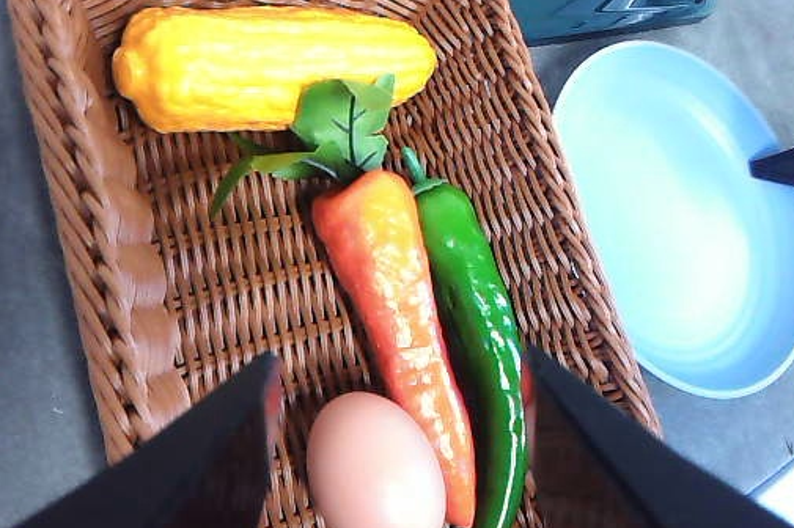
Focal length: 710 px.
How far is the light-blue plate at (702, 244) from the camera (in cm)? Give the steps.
Physical span ≈ 20.8 cm
Edge pixels: (631, 41), (759, 388)
Apparent span = √((759 − 631)² + (388 − 41)²) = 370 px
Distance from the camera = focal length × physical span ÷ apparent span = 710 × 20.8 ÷ 370 = 39.9 cm
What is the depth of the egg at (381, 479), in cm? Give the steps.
Physical span ≈ 4.7 cm
Edge pixels: (308, 479), (442, 479)
Apparent span = 442 − 308 = 134 px
Distance from the camera = focal length × physical span ÷ apparent span = 710 × 4.7 ÷ 134 = 24.9 cm
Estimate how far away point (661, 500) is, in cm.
7.8
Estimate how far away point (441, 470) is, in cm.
26.7
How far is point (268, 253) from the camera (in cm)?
28.6
